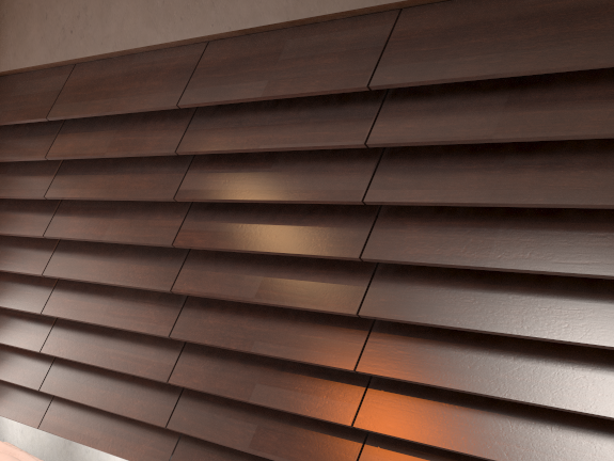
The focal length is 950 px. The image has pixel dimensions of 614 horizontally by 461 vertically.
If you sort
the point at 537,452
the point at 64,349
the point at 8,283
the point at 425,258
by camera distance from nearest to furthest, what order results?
1. the point at 537,452
2. the point at 425,258
3. the point at 64,349
4. the point at 8,283

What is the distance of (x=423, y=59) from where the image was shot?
3.10 m

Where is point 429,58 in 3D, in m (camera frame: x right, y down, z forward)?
(0.39, -0.54, 3.08)

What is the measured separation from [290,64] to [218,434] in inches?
56.9

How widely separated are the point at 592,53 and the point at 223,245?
1.55m

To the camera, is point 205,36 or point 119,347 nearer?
point 205,36

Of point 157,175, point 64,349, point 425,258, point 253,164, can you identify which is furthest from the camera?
point 64,349

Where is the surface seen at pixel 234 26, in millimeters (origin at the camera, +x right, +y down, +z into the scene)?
(-287, -800, 3743)

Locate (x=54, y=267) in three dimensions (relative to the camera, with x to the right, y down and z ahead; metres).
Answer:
(-1.21, 0.18, 4.48)

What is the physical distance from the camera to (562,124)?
2.74 metres

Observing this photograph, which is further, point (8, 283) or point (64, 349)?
point (8, 283)

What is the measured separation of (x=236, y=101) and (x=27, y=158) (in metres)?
1.50

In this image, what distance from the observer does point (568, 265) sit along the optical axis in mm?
2710

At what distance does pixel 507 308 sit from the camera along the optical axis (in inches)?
113

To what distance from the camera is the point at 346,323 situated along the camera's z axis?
333 cm

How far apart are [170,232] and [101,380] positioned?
86 centimetres

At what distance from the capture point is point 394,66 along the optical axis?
3.16 meters

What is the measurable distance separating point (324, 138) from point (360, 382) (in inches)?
33.7

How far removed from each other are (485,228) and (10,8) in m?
3.09

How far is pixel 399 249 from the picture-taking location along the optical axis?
3.11 meters

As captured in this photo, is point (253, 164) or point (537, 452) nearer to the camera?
point (537, 452)

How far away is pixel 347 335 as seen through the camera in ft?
10.8

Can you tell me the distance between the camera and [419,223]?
312cm
